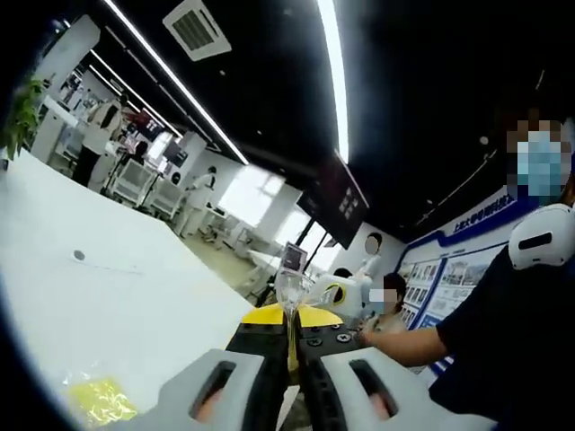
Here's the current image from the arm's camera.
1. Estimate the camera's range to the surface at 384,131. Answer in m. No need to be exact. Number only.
2.10
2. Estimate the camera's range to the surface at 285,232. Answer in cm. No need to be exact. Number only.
502
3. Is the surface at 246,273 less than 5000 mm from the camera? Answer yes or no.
yes
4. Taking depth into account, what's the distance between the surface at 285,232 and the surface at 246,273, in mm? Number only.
1589
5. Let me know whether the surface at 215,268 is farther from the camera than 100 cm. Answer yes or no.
yes
